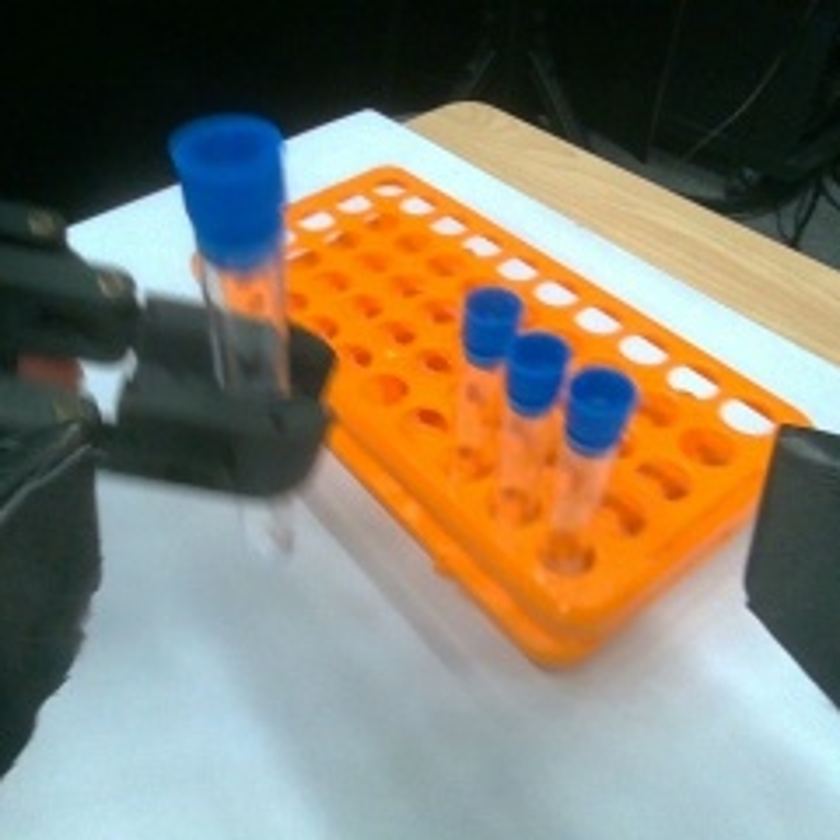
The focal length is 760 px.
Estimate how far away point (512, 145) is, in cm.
53.8
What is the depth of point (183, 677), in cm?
26.1
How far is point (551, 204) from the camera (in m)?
0.484
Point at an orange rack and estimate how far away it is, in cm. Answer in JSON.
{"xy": [393, 250], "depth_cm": 34.3}
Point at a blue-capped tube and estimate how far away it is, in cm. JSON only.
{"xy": [600, 390], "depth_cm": 18.2}
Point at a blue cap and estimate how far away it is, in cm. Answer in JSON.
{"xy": [229, 145], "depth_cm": 11.2}
